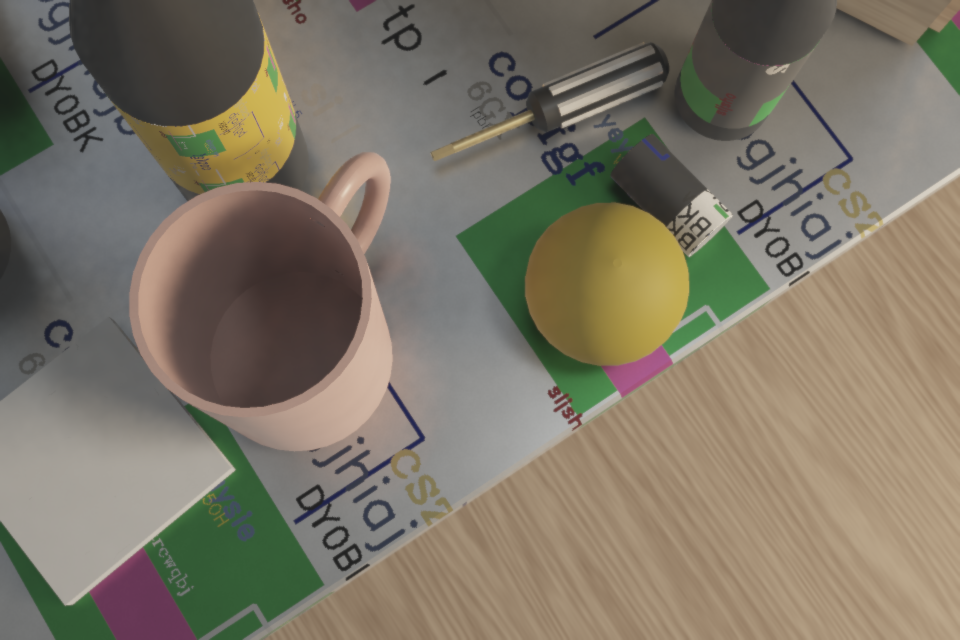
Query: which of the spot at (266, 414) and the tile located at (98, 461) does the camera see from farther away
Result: It would be the tile located at (98, 461).
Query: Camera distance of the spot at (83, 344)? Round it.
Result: It's roughly 47 cm from the lens.
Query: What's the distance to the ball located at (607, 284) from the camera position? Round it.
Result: 42 cm, roughly.
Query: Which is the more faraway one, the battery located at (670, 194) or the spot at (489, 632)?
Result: The spot at (489, 632), by depth.
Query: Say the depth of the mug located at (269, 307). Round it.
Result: The mug located at (269, 307) sits about 48 cm away.
